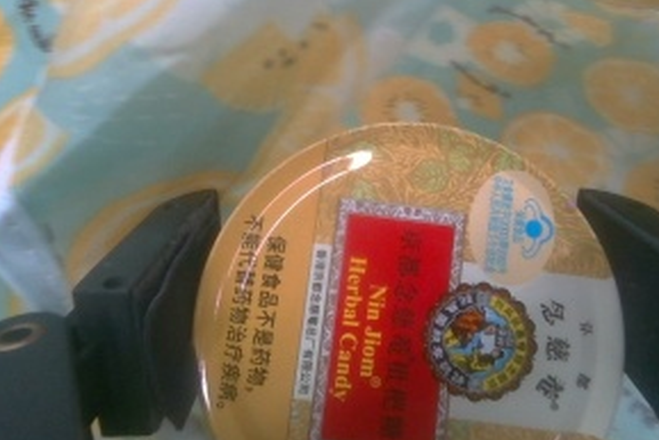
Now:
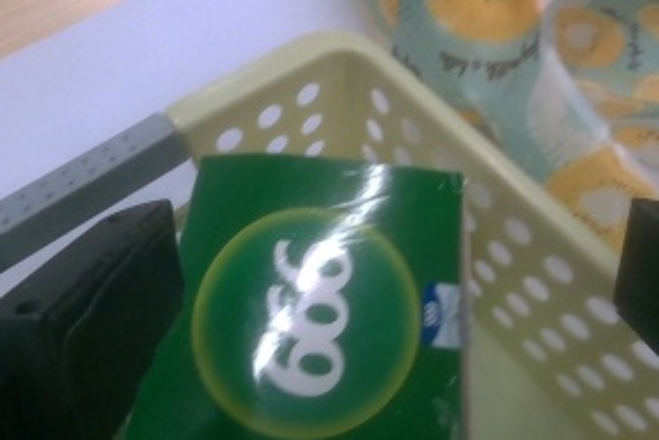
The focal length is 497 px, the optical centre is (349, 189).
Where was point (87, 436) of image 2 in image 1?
on the gripper
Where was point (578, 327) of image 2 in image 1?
out of view
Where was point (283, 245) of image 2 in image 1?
out of view
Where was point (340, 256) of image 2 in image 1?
out of view
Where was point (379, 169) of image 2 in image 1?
out of view
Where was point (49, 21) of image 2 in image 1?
out of view
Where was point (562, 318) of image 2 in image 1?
out of view
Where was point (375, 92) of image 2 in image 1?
out of view
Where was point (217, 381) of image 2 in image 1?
out of view
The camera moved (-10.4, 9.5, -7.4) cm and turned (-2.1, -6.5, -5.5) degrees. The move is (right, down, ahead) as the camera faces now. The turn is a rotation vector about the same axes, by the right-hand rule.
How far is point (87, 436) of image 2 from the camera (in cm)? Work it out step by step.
Same point in image 1: it moves with the camera, so can't triangulate
Estimated depth ≈ 6.1 cm
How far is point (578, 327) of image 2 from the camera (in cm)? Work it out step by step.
Same point in image 1: out of view, so can't triangulate
Estimated depth ≈ 14.4 cm
